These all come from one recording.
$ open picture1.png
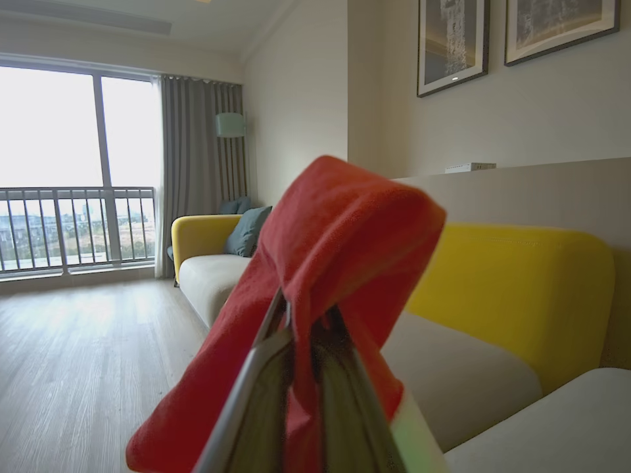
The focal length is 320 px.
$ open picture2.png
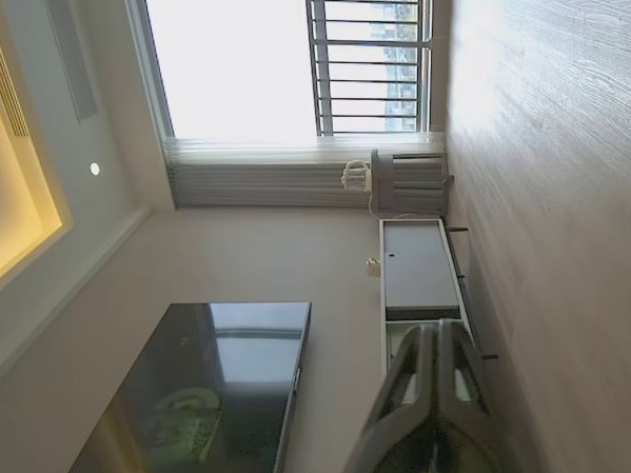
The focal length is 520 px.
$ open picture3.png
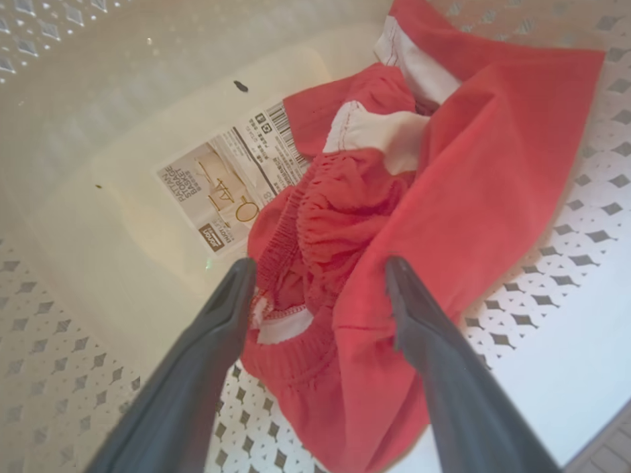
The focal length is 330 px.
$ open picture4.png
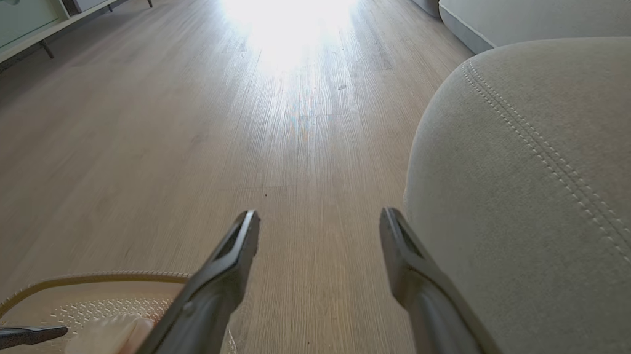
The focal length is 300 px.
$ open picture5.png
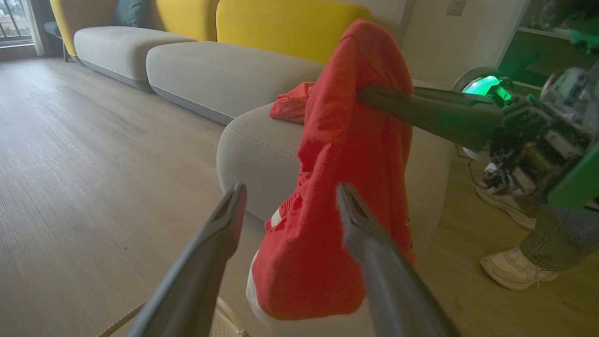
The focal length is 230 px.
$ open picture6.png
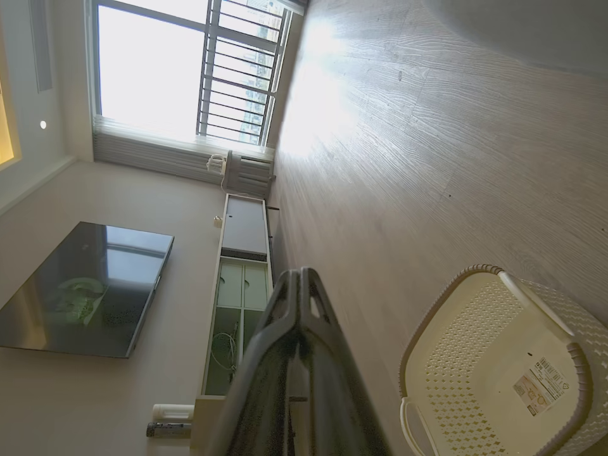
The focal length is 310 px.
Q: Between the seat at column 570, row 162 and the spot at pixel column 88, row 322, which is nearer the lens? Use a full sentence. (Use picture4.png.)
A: Between the spot at pixel column 88, row 322 and the seat at column 570, row 162, the lens is nearest to the seat at column 570, row 162.
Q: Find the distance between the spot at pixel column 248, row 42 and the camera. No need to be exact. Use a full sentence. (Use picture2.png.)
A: The spot at pixel column 248, row 42 has a depth from the camera of 14 feet.
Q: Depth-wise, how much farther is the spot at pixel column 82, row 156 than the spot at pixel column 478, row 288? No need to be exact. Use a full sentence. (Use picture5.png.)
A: The distance from the camera to the spot at pixel column 82, row 156 exceeds that to the spot at pixel column 478, row 288 by 1 foot.
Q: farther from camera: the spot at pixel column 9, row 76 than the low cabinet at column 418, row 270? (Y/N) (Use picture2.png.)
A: Y
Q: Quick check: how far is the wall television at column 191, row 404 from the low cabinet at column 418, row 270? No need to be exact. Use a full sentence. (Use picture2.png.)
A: The low cabinet at column 418, row 270 lies at a distance from the wall television at column 191, row 404 of about 4 feet.
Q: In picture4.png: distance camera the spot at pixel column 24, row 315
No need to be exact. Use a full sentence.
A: The estimated depth of the spot at pixel column 24, row 315 from the camera is 1 foot.
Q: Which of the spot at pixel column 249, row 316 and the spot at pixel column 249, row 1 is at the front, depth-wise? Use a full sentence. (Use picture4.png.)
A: Depth-wise, of the spot at pixel column 249, row 316 and the spot at pixel column 249, row 1, the nearer is the spot at pixel column 249, row 316.
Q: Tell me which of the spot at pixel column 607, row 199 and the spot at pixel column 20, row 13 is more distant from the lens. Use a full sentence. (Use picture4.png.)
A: Seen from the camera, of the spot at pixel column 607, row 199 and the spot at pixel column 20, row 13 the further one is the spot at pixel column 20, row 13.
